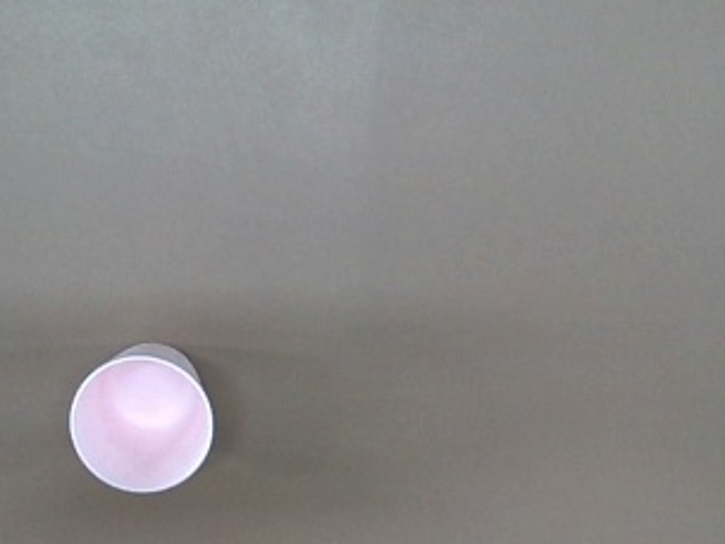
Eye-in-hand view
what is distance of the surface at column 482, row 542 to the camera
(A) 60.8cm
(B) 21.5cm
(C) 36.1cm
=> A
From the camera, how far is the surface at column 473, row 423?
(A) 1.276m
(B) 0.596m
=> B
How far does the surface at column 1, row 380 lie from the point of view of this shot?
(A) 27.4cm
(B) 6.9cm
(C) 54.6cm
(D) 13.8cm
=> C
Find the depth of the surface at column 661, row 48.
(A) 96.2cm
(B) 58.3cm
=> B
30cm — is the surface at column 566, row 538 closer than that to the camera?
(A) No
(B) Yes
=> A
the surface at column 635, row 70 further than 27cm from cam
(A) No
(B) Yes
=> B
